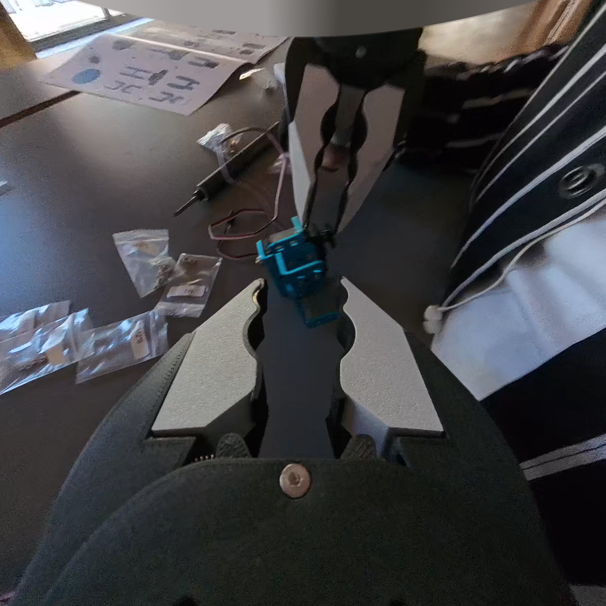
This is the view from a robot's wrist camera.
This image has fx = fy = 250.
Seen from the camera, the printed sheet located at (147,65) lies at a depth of 423mm.
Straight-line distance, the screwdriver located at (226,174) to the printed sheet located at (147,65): 341mm.
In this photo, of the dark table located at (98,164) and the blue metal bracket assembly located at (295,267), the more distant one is the dark table.
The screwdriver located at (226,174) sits 277mm from the camera.
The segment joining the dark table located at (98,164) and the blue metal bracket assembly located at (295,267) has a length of 304mm.
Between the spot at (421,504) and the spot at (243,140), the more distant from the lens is the spot at (243,140).
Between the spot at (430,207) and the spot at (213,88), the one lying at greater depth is the spot at (213,88).
